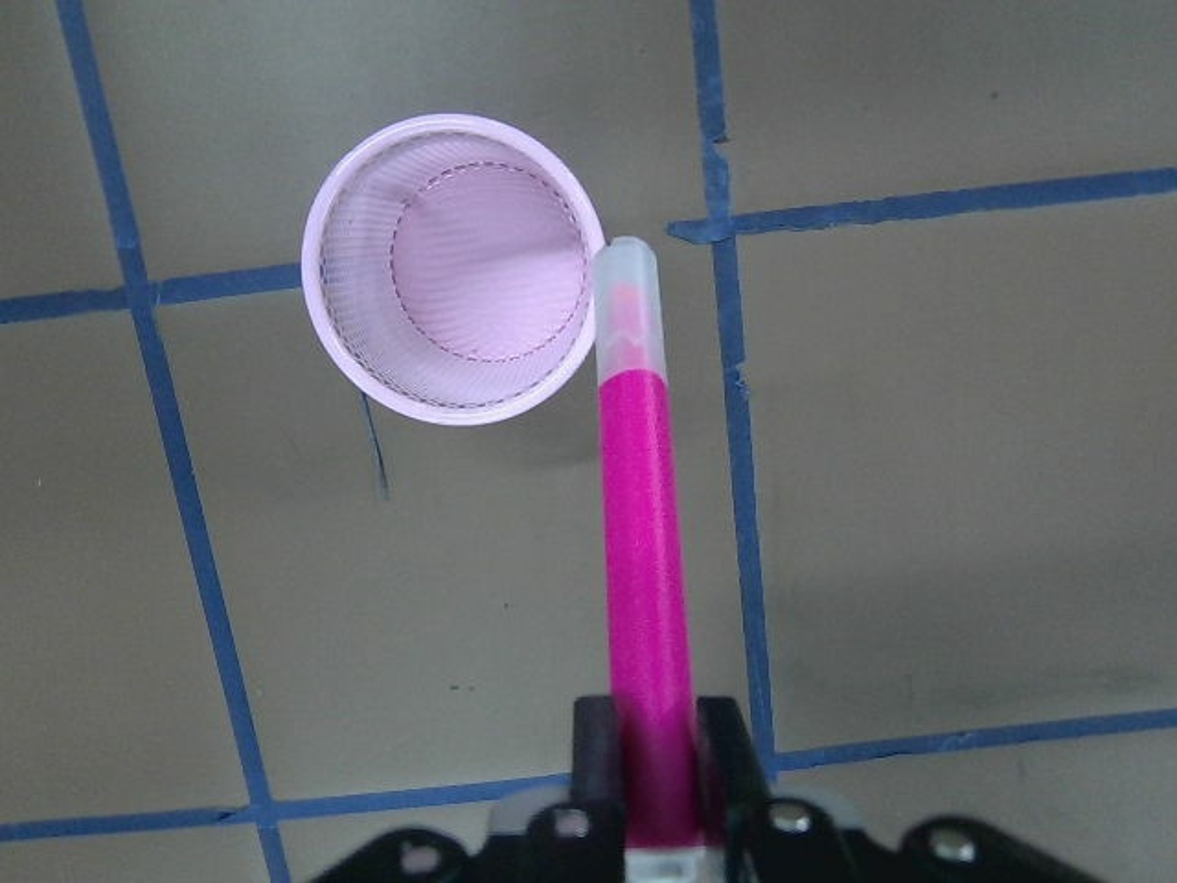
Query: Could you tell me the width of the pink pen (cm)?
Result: 1.5
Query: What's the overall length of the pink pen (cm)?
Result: 12.9
